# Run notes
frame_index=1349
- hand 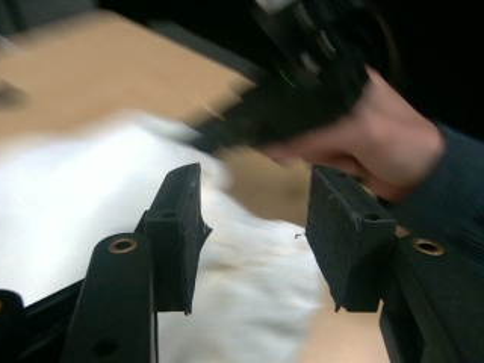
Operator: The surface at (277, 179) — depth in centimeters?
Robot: The estimated depth of the surface at (277, 179) from the camera is 34.8 cm.
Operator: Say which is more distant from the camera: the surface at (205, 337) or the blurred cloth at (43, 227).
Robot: Ranking the surface at (205, 337) and the blurred cloth at (43, 227) by depth, the farther comes out as the blurred cloth at (43, 227).
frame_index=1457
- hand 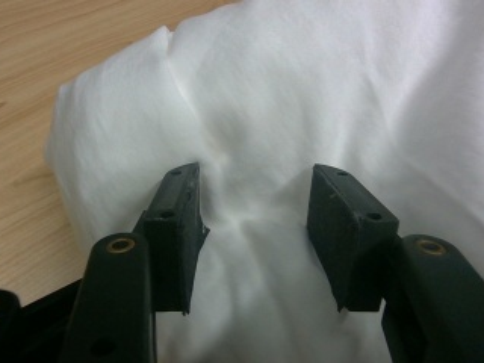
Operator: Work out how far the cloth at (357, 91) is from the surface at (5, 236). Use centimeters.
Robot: The 3D distance between the cloth at (357, 91) and the surface at (5, 236) comes to 18.6 cm.
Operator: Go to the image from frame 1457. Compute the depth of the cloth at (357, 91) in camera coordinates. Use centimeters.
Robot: From the lens, the cloth at (357, 91) is about 15.5 cm away.
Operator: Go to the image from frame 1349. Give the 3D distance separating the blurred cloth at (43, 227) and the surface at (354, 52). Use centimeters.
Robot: A straight line from the blurred cloth at (43, 227) to the surface at (354, 52) would be 26.9 cm long.
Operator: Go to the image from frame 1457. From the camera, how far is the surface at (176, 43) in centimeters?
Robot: The surface at (176, 43) lies at roughly 14.3 cm from the camera.
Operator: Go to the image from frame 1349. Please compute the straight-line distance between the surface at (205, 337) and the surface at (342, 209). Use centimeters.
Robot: The vector from the surface at (205, 337) to the surface at (342, 209) has a length of 18.6 cm.
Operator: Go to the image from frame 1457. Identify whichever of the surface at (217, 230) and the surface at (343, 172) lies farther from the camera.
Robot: When the surface at (217, 230) and the surface at (343, 172) are compared by camera distance, the farther is the surface at (217, 230).
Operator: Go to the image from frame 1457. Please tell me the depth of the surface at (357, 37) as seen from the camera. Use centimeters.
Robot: Along the camera's viewing axis, the surface at (357, 37) is 16.0 cm out.
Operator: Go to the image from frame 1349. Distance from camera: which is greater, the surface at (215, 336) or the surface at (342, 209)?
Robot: Given the surface at (215, 336) and the surface at (342, 209), the farther one from the lens is the surface at (215, 336).
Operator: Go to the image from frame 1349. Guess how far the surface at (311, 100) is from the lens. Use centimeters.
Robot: The surface at (311, 100) lies at roughly 20.6 cm from the camera.
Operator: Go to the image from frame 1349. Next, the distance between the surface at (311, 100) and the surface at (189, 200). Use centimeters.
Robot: Measured point to point, the surface at (311, 100) and the surface at (189, 200) are 14.1 cm apart.
